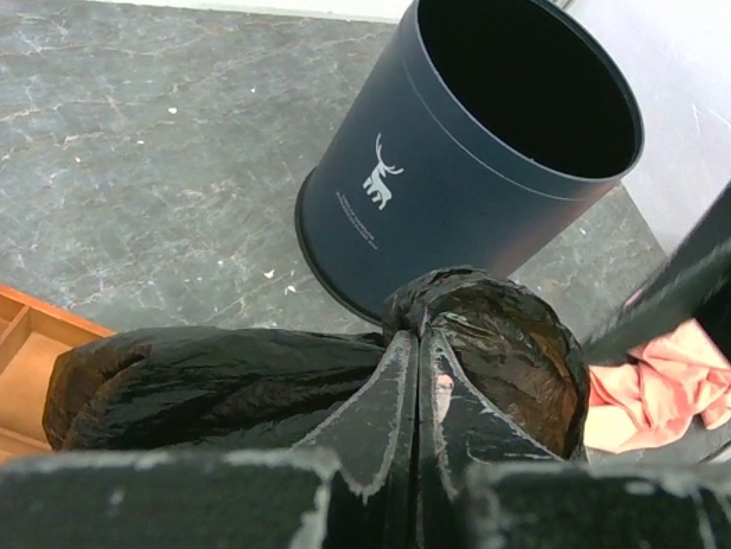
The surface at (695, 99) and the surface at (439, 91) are 60.8 cm apart.
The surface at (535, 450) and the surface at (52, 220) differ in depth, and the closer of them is the surface at (535, 450).
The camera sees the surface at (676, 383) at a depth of 67.1 cm.
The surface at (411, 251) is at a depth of 50.8 cm.
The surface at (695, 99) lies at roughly 81.9 cm from the camera.
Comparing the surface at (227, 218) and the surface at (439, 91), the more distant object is the surface at (227, 218).
